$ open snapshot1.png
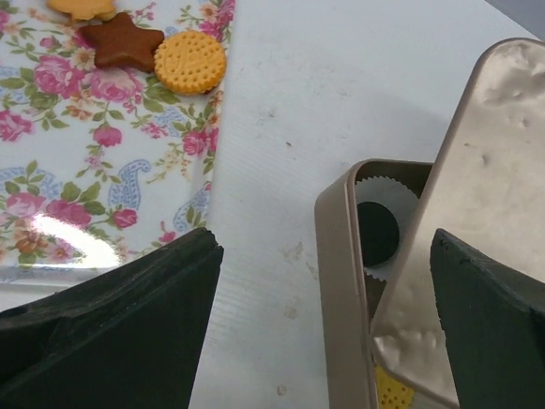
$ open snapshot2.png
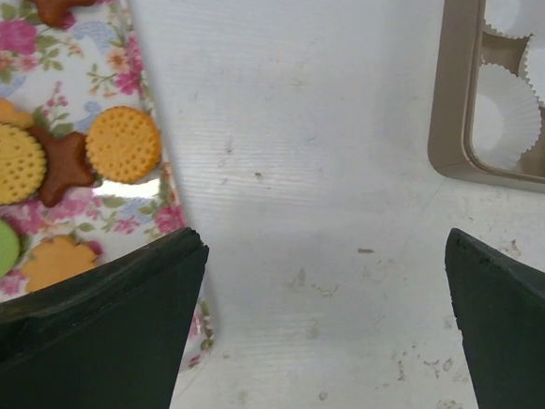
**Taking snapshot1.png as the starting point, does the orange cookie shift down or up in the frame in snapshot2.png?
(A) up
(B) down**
(B) down

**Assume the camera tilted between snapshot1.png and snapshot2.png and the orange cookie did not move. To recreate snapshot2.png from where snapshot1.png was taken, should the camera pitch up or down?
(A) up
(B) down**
(A) up

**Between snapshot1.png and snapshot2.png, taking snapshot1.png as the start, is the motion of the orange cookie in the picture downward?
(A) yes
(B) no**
(A) yes

